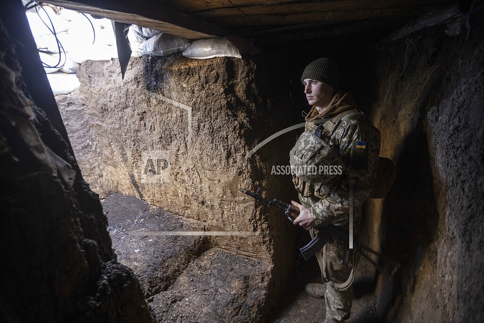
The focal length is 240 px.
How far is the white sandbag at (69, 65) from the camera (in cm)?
261.3
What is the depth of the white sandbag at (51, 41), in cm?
246.1
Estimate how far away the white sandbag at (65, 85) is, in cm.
270.5
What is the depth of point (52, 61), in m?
2.574
